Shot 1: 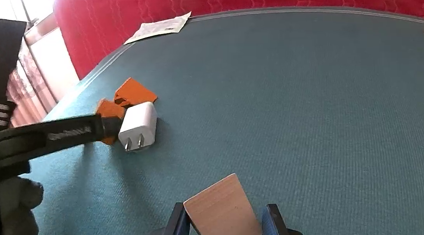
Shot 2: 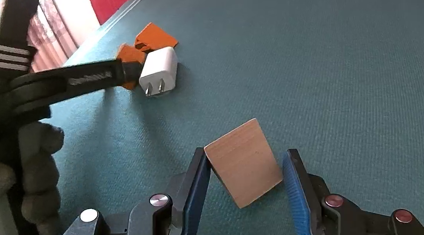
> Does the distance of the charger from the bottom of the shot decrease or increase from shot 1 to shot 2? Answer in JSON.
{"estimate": "increase"}
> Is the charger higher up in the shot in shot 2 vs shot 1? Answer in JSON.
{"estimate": "yes"}
